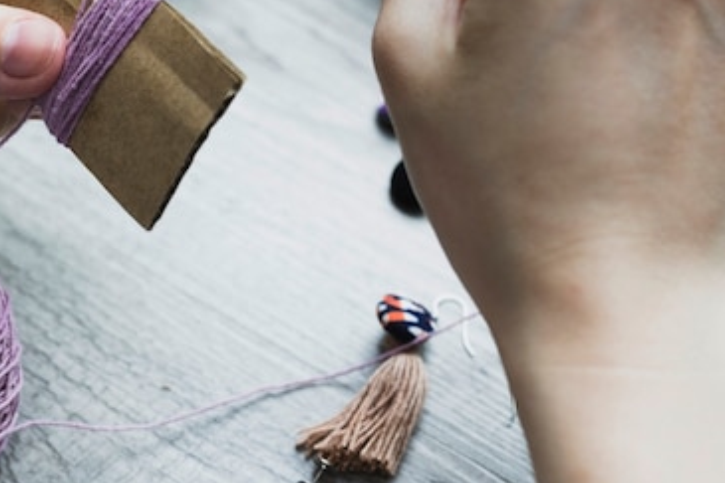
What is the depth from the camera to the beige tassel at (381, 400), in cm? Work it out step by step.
Opposite edges: (426, 307), (332, 471)
Real size parallel to the image plane ~ 4.7 cm
Apparent size = sqrt((426 - 332)**2 + (471 - 307)**2) = 189 px
Focal length ~ 1670 px
Depth = focal length * real size / apparent size = 1670 * 4.7 / 189 = 41.5 cm
